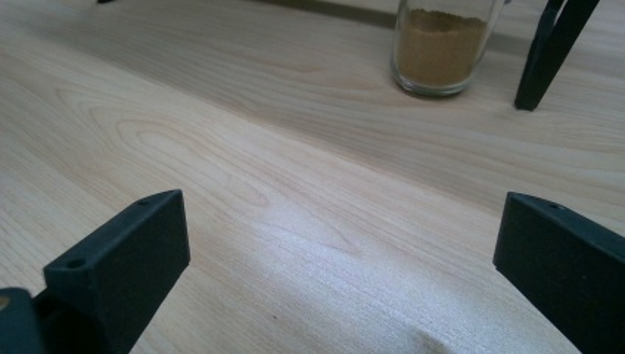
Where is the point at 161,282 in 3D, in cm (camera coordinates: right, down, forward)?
(-3.7, 2.6, 7.8)

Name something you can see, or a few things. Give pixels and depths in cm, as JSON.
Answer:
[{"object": "black shelf leg", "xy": [550, 50], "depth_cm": 26.0}]

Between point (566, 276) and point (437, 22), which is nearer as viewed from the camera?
point (566, 276)

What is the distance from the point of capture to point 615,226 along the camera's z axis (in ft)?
0.69

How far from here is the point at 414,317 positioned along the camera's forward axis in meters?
0.17

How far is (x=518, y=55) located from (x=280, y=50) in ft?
0.94

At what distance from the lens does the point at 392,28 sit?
17.34 inches

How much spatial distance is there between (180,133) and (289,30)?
239 mm

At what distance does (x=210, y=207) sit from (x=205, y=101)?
0.14 m

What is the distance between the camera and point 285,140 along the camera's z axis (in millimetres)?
273

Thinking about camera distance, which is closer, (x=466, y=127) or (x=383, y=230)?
(x=383, y=230)

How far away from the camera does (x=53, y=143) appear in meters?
0.27

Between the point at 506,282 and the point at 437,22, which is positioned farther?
the point at 437,22

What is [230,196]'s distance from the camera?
23.0 cm

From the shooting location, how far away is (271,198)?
229mm

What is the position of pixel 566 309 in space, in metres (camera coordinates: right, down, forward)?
(0.060, 0.031, 0.075)

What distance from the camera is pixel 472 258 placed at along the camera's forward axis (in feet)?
0.64

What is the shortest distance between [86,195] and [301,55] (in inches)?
10.54
